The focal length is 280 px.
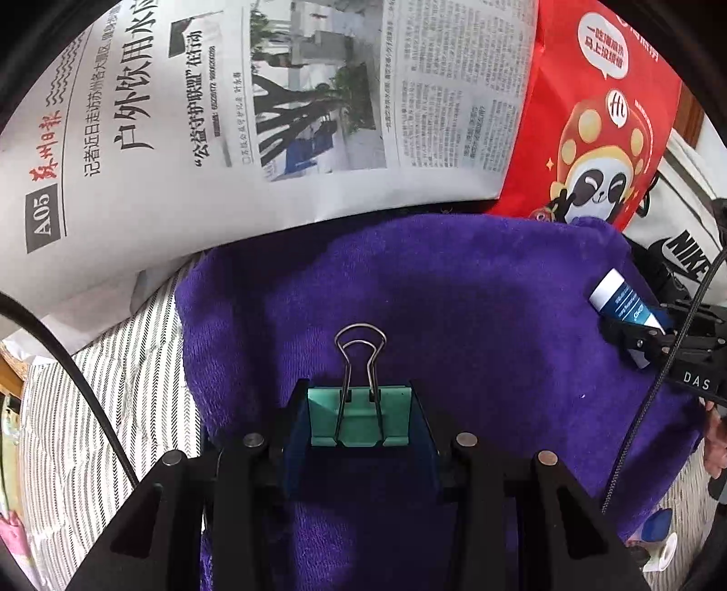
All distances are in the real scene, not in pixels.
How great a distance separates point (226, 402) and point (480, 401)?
0.116 metres

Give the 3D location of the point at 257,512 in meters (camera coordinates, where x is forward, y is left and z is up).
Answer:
(0.049, 0.023, -0.045)

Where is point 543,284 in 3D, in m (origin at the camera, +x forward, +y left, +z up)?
(0.171, -0.135, 0.023)

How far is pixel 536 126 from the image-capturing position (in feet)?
0.394

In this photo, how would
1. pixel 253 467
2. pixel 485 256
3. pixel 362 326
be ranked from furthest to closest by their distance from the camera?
pixel 485 256 → pixel 362 326 → pixel 253 467

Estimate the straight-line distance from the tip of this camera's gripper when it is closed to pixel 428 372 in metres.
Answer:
0.036

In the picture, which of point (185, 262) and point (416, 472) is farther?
point (185, 262)

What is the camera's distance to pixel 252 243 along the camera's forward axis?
13.3cm

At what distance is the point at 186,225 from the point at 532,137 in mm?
198

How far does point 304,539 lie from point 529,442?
116 mm

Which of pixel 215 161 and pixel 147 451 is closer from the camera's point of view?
pixel 215 161

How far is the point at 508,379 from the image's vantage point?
131mm

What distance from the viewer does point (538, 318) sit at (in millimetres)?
155

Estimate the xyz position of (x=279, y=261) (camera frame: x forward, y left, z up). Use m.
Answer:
(0.141, 0.042, 0.029)

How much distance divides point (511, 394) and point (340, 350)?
9.3 cm

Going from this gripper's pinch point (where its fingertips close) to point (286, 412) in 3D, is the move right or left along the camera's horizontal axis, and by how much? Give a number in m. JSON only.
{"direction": "left", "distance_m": 0.024}

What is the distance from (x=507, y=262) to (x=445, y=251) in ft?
0.171

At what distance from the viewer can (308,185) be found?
11.0 centimetres

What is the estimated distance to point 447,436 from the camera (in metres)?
0.074

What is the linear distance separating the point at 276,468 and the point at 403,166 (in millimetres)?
139

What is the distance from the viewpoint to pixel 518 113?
0.377 feet

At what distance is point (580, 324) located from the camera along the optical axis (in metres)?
0.153

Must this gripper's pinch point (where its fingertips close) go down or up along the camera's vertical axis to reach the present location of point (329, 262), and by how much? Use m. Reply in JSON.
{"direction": "up", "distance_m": 0.064}

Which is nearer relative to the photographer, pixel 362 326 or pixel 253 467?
pixel 253 467

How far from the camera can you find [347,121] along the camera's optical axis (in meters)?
0.104

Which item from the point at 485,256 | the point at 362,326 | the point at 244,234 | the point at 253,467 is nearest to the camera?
the point at 253,467

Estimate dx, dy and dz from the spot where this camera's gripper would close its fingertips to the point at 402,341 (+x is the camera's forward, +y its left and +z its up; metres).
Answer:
(0.012, -0.023, 0.022)
